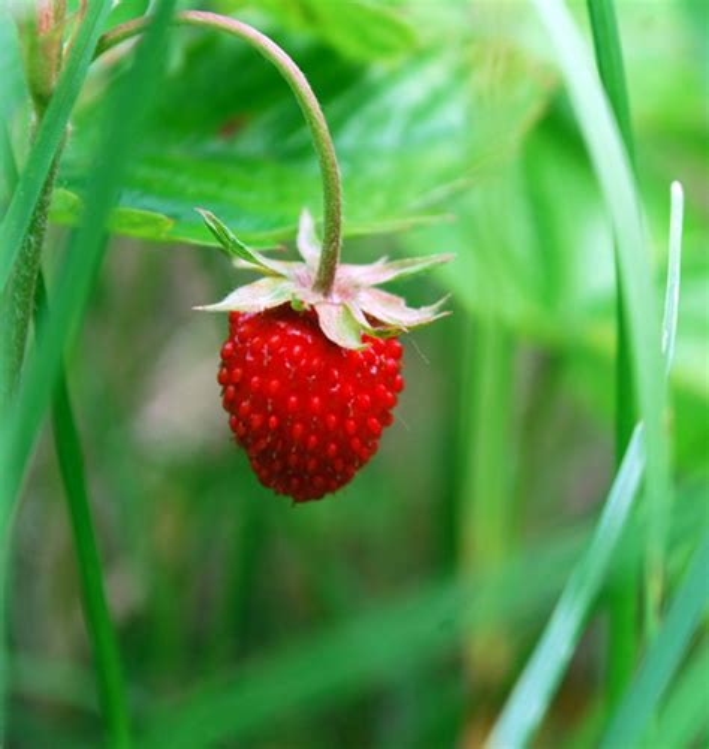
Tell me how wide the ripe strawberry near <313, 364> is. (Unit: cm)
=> 1.2 cm
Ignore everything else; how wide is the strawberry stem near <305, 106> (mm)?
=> 1 mm
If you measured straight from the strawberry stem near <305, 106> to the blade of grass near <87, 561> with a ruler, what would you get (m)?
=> 0.033 m
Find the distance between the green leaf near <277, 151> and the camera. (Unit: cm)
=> 16.3 cm
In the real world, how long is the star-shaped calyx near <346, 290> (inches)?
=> 0.7 in
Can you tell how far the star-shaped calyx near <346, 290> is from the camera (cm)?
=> 13.0 cm
